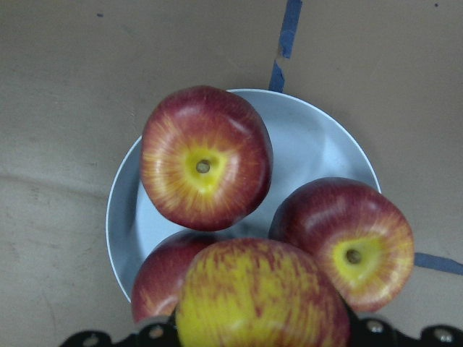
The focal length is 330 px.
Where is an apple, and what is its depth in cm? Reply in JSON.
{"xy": [206, 162], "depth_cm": 16.1}
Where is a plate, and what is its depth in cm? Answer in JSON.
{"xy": [314, 148], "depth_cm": 22.4}
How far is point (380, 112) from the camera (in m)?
0.227
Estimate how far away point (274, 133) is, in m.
0.226
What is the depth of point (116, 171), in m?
0.233
